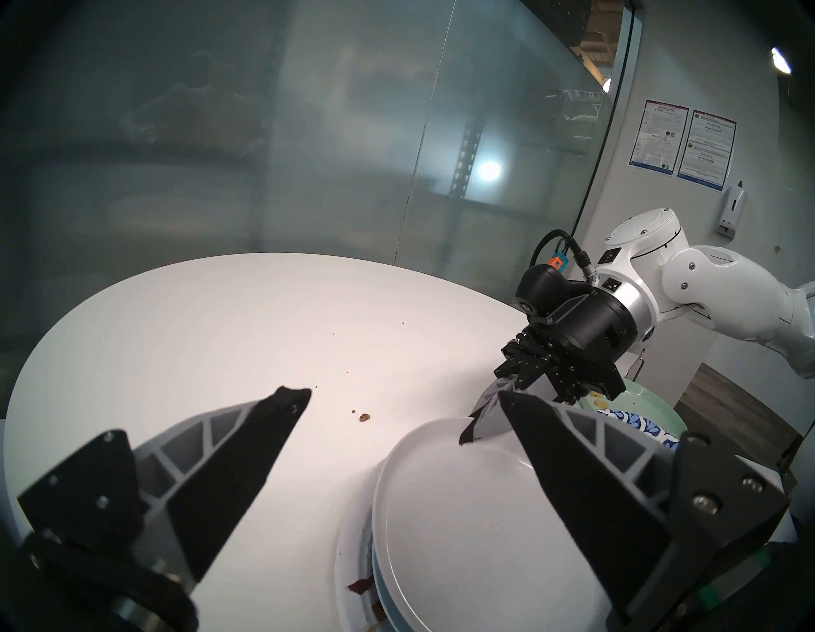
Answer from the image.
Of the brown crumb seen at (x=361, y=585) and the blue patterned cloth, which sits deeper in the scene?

Comparing how far the brown crumb seen at (x=361, y=585) and the blue patterned cloth are from the camera, the farther is the blue patterned cloth.

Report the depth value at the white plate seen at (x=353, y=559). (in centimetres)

The depth of the white plate seen at (x=353, y=559) is 18.1cm.

